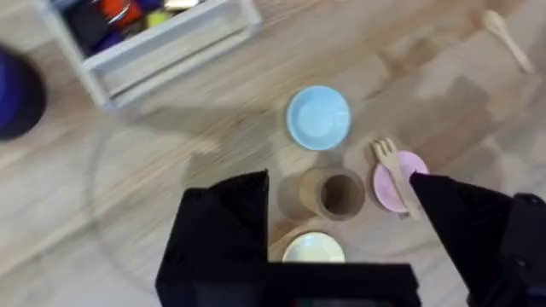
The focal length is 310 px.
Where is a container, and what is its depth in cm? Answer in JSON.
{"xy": [332, 194], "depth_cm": 37.1}
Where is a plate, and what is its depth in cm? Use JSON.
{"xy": [394, 189], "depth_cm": 40.1}
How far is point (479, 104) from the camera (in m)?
0.433
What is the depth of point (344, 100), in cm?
39.2
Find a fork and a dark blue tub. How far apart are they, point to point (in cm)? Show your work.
Fork: pixel (394, 170), depth ≈ 39.6 cm
Dark blue tub: pixel (15, 94), depth ≈ 27.3 cm
Difference in the image plane ≈ 38.9 cm
Depth difference = 39.6 − 27.3 = 12.3 cm
Distance = √(difference in the image plane² + depth difference²) = √(38.9² + 12.3²) = 40.8 cm
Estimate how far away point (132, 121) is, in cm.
34.4
